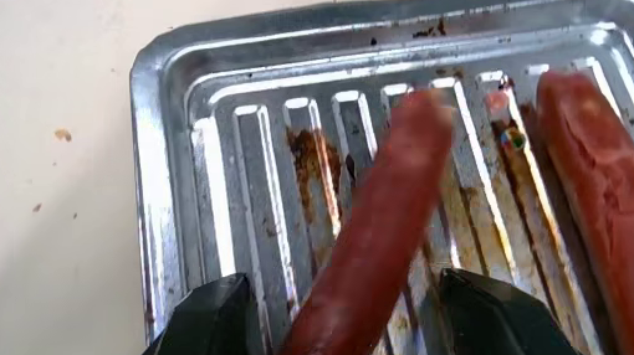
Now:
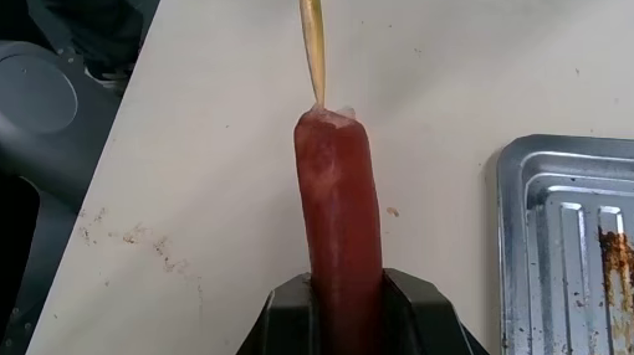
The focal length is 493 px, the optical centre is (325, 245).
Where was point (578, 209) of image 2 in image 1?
[259, 111]
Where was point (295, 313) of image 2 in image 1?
on the gripper
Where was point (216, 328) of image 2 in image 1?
out of view
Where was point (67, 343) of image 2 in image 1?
out of view
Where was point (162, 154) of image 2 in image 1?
out of view
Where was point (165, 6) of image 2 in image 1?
out of view
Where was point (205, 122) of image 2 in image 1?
out of view
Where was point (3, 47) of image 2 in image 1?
out of view
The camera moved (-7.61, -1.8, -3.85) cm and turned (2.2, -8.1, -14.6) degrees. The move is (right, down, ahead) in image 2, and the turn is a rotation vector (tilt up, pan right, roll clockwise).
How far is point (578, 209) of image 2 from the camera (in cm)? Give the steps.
In image 1: (259, 111)
Lens distortion: small
Without the rotation = (259, 111) rotated by (-2.2, 8.1, 14.6) degrees = (362, 128)
Parallax in x = 362 - 578 = -216 px
Pixels from centre = 362 - 325 = 37 px
Depth = (focal length × move right - pixels from centre × move ahead) / parallax = (493 × (-7.61) - 37 × (-3.85)) / (-216) = (-3751.73 - (-142.45)) / (-216) = -3609.28 / (-216) = 16.7 cm
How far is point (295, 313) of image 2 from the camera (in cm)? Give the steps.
In image 1: it moves with the camera, so can't triangulate
Depth ≈ 7.7 cm
